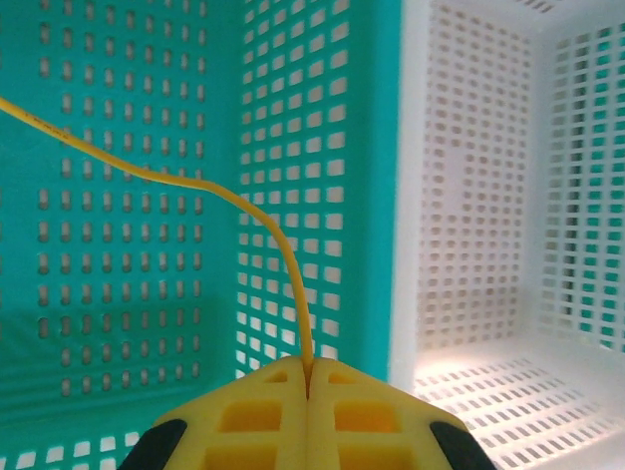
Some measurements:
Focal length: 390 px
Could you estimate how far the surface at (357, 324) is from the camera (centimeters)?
14.4 cm
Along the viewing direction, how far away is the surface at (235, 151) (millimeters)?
213 mm
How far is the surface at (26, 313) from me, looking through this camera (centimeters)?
17.7 cm
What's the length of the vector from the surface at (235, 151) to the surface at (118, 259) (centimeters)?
8.3 cm
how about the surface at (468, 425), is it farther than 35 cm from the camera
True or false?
False
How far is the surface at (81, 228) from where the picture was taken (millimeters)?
186 mm
